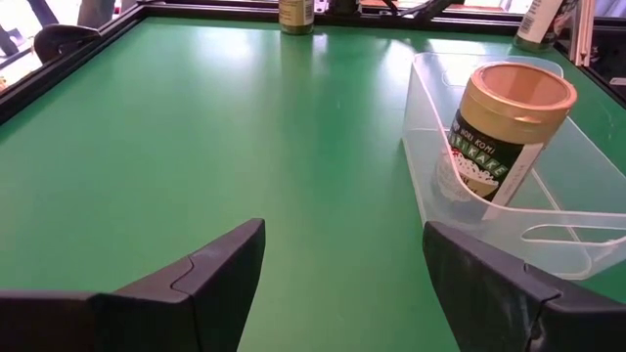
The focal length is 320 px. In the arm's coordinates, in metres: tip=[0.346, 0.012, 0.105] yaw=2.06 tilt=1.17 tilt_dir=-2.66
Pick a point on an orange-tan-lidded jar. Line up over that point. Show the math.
Orange-tan-lidded jar: at (524, 122)
Where the gripper would land: (330, 350)
Gap right in the image ≈ 0.101 m
Gap up in the image ≈ 0.077 m
Image right, in the arm's axes = (cos(yaw), sin(yaw)) = (cos(2.06), sin(2.06)) = (-0.470, 0.883)
Image up, in the arm's axes = (-sin(yaw), cos(yaw)) = (-0.883, -0.470)
Move = gap right × image right + gap up × image up = 0.101 × (-0.470, 0.883) + 0.077 × (-0.883, -0.470) = (-0.115, 0.053) m
Goal = tip + move = (0.346, 0.012) + (-0.115, 0.053) = (0.231, 0.065) m
Distance to move = √((-0.115)² + 0.053²) = 0.127 m
Lined up to begin with (within 0.02 m)? 0.127 ≥ 0.02, so no
